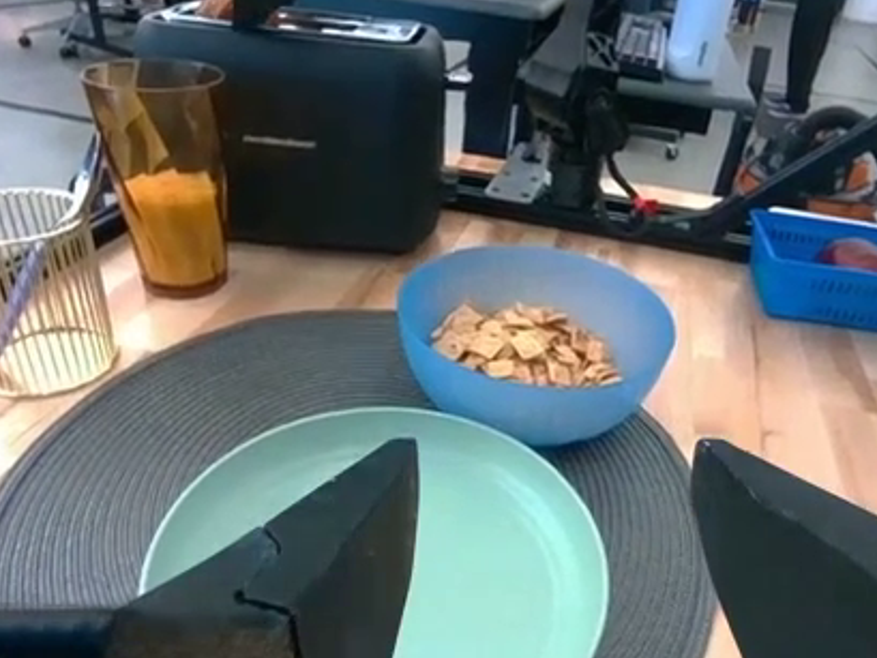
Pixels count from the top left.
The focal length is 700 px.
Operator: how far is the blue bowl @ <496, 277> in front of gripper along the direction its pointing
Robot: Approximately 40 cm.
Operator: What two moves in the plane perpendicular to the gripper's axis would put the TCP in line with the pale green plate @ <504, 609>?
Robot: It's 1 cm to the left and 16 cm down in the gripper's frame.
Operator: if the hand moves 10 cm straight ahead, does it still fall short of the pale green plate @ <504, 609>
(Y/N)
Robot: Y
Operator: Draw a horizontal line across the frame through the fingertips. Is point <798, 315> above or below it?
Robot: Point <798, 315> appears above the fingertips in the frame.
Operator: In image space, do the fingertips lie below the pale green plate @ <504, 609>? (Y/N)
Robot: N.
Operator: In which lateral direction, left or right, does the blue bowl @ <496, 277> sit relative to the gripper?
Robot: Left, that's it.
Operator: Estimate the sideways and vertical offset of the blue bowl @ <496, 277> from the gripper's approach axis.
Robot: The alignment correction needed for the blue bowl @ <496, 277> in the gripper's own frame is 1 cm to the left and 7 cm down.
